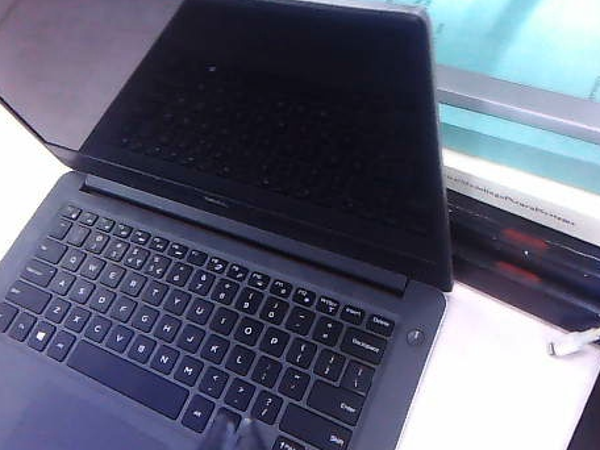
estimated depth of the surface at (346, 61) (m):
0.205
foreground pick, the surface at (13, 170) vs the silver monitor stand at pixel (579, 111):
silver monitor stand at pixel (579, 111)
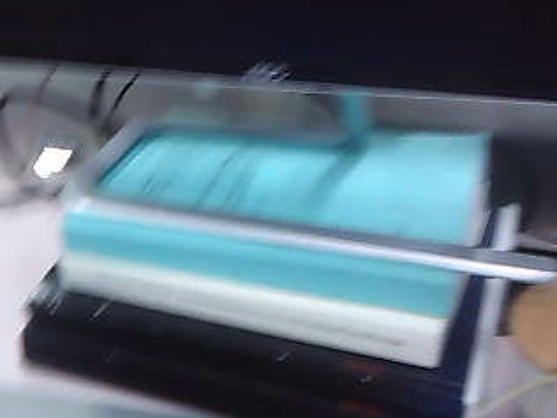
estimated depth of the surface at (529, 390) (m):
0.446
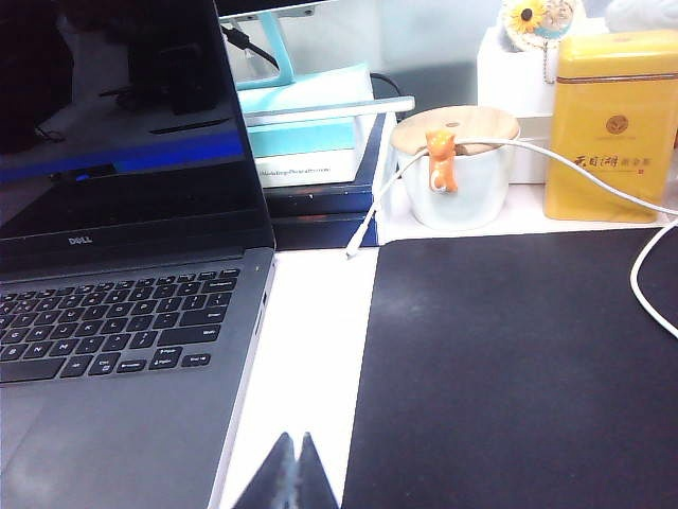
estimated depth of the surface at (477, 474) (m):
0.228
